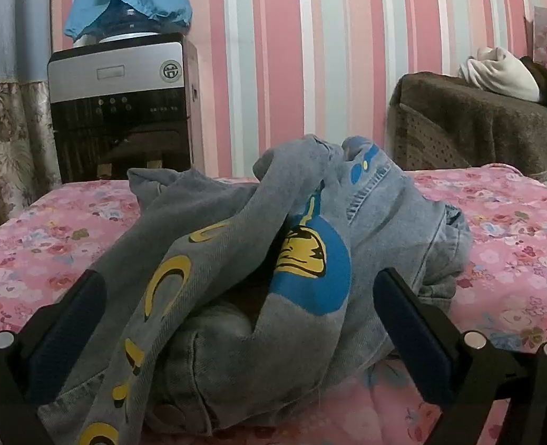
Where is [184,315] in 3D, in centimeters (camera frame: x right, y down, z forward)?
(-4.0, 4.4, 14.4)

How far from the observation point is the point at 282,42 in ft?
2.896

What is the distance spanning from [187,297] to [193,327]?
1.5 centimetres

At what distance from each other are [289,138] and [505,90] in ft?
2.299

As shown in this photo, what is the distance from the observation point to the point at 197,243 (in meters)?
0.171

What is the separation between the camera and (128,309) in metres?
0.193

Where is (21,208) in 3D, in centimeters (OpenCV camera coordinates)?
(-60.9, -1.5, 62.3)

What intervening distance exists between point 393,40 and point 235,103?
0.567 metres

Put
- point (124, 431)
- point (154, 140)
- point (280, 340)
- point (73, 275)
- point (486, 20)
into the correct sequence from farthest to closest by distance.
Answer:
1. point (486, 20)
2. point (154, 140)
3. point (73, 275)
4. point (280, 340)
5. point (124, 431)

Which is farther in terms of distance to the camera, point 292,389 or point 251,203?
point 251,203

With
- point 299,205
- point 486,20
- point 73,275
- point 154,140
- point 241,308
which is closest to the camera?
point 241,308

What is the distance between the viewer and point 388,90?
97.1 cm

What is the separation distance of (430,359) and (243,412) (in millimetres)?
106

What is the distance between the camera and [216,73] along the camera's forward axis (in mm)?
909

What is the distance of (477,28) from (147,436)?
1.393 m

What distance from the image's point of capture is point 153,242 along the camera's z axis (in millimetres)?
211

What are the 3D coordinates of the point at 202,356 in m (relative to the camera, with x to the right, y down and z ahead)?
(-0.031, 0.063, 0.140)

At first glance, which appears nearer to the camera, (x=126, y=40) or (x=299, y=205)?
(x=299, y=205)

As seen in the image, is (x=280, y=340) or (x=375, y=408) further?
(x=375, y=408)

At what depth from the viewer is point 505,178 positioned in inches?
20.98

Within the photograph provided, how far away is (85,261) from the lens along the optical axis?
1.046ft

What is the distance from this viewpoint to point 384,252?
0.226 metres

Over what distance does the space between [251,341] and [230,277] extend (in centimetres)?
4.2
